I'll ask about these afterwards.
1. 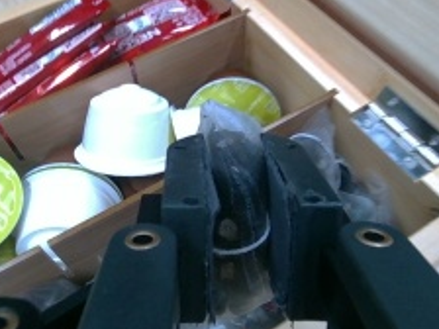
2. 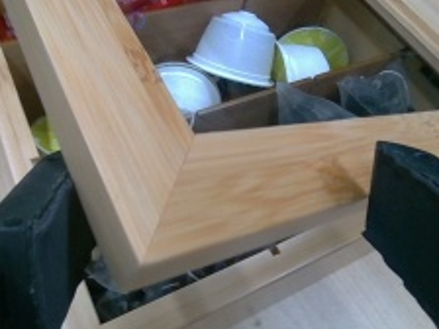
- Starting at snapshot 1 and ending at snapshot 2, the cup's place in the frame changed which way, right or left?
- right
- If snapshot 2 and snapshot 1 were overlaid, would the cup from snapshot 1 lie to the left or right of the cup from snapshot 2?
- left
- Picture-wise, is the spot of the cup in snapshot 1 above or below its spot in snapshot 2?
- below
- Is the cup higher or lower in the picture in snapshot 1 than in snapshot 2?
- lower
